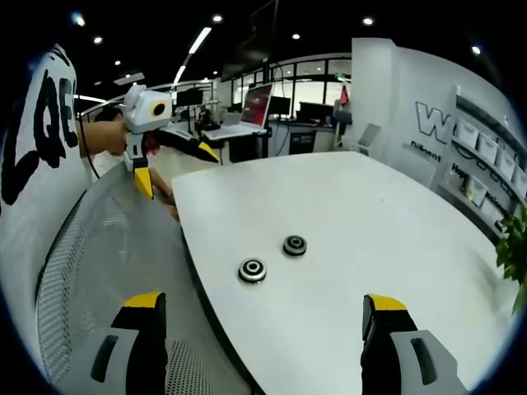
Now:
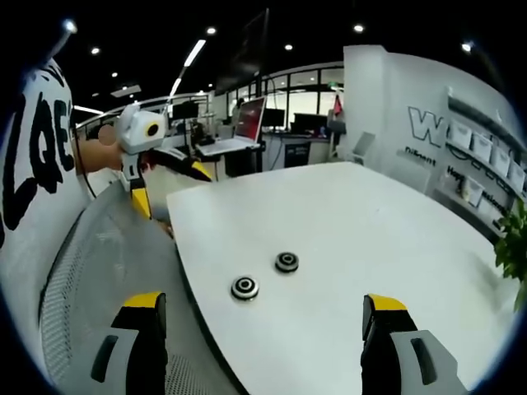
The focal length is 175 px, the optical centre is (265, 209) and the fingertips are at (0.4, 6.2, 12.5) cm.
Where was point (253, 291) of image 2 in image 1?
[261, 273]
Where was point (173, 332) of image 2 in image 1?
[175, 317]
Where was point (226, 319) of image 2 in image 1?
[233, 303]
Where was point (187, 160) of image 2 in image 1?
[193, 140]
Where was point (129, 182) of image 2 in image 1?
[132, 161]
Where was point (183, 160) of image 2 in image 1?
[189, 141]
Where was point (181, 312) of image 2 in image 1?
[185, 295]
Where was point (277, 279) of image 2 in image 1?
[284, 262]
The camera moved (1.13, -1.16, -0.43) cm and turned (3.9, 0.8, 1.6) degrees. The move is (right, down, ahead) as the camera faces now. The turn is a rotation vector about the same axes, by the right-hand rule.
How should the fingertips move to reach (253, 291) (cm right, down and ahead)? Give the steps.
Match in image 1: (261, 273)
Lens distortion: small
Corrected for the turn = (261, 273) rotated by (-3.9, -0.8, -1.6) degrees = (260, 287)
Disparity in x = 260 - 253 = 7 px, too small to triangulate
Depth ~ 24.4 cm
Right of the camera ~ -1.8 cm
Down from the camera ~ 12.3 cm
Offset = (right, down, depth) - fingertips = (-1.8, 12.3, 24.4) - (0.4, 6.2, 12.5) = (-2.2, 6.1, 11.9) cm
Would the fingertips close on that exact spot? no
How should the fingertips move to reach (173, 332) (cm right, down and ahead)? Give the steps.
Match in image 1: (175, 317)
Lens distortion: too large to triangulate
Depth ~ 18.9 cm
Right of the camera ~ -14.0 cm
Down from the camera ~ 18.7 cm
Offset = (right, down, depth) - fingertips = (-14.0, 18.7, 18.9) - (0.4, 6.2, 12.5) = (-14.4, 12.5, 6.4) cm
Would the fingertips close on that exact spot? no
